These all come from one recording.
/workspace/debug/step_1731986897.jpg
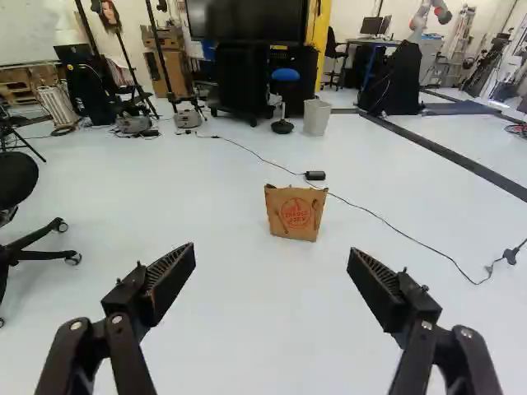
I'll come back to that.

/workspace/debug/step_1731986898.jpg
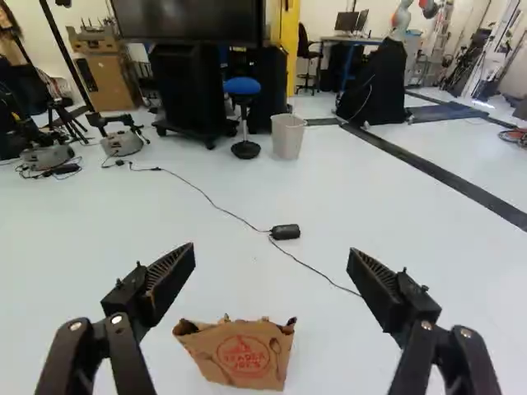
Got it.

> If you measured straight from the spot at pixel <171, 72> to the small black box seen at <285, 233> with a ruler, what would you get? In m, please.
1.92 meters
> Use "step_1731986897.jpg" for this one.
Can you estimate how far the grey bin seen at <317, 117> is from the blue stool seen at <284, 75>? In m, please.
0.64 meters
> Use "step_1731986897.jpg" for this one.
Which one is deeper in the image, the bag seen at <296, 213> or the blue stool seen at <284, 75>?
the blue stool
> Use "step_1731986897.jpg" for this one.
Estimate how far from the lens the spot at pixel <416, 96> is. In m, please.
3.30 meters
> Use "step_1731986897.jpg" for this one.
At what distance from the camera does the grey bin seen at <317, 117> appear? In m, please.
2.43 meters
